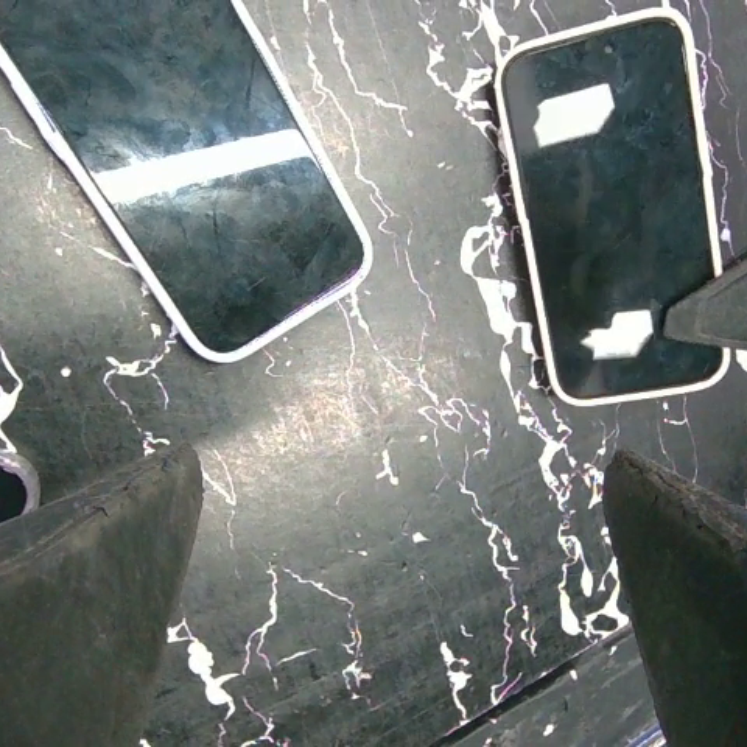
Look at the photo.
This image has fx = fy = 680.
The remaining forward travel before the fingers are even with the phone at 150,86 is 0.12 metres.
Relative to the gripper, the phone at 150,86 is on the left.
